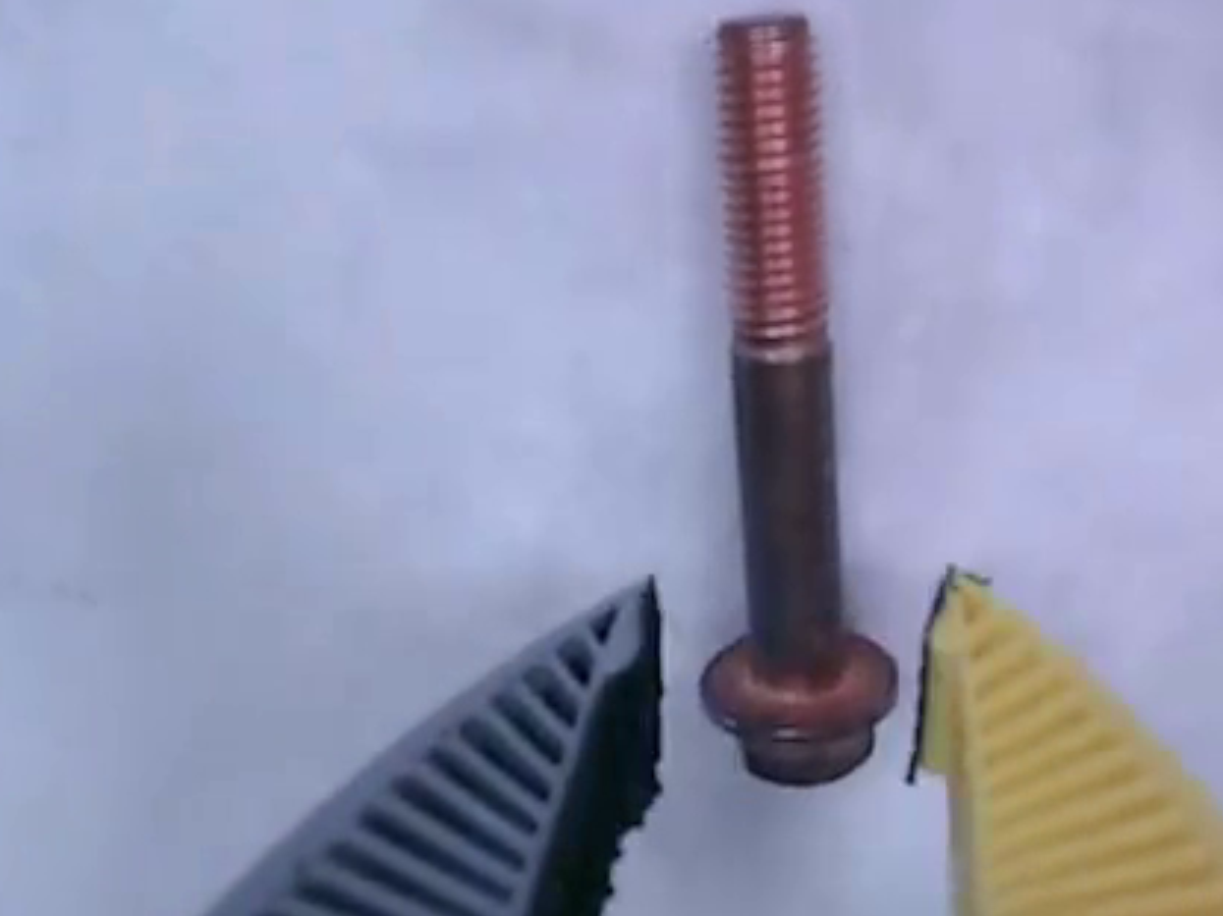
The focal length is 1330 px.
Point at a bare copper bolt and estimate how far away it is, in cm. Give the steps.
Position in the image: (785, 393)
Edges: (798, 16), (798, 784)
Size in pixels = 784 - 16 = 768 px
Actual size ≈ 7.8 cm
Distance from the camera = focal length * actual size / size in pixels = 1330 * 7.8 / 768 = 13.5 cm
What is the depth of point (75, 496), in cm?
14.6
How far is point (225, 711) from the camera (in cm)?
15.7
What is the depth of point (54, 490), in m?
0.146
